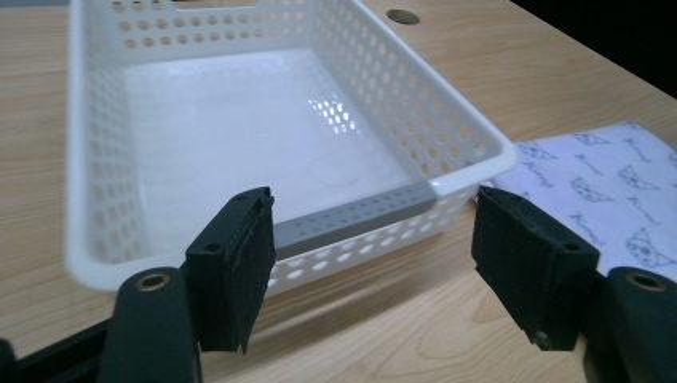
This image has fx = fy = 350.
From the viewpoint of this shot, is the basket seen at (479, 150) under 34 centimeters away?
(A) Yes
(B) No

A

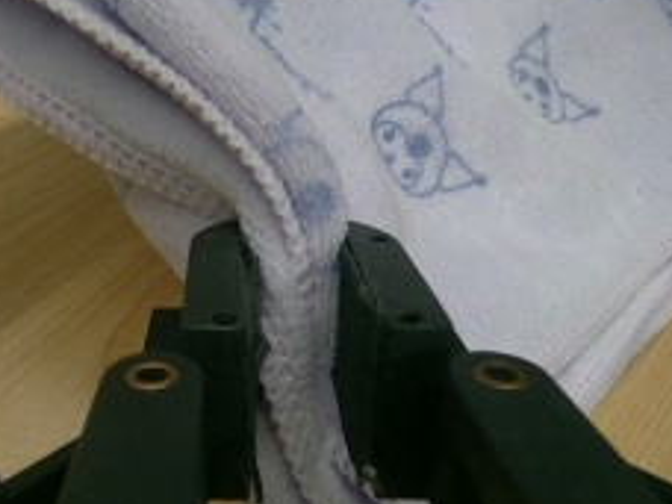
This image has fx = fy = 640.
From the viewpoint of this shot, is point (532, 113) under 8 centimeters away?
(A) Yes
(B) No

B

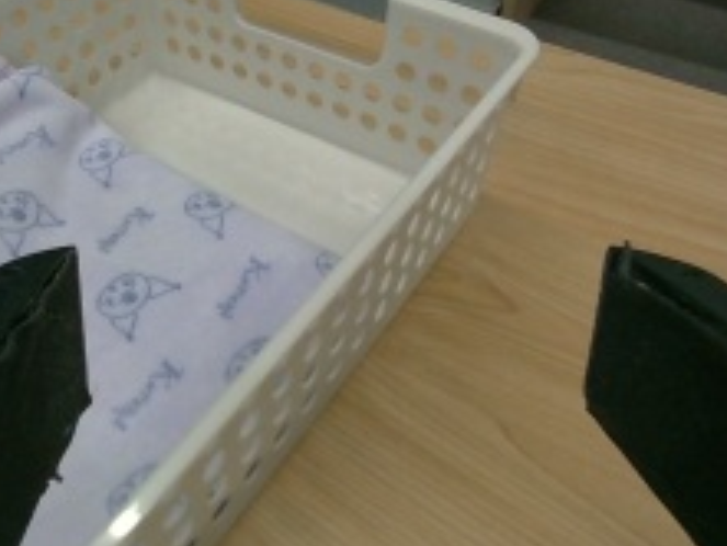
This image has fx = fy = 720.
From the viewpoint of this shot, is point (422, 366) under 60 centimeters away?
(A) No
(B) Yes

B

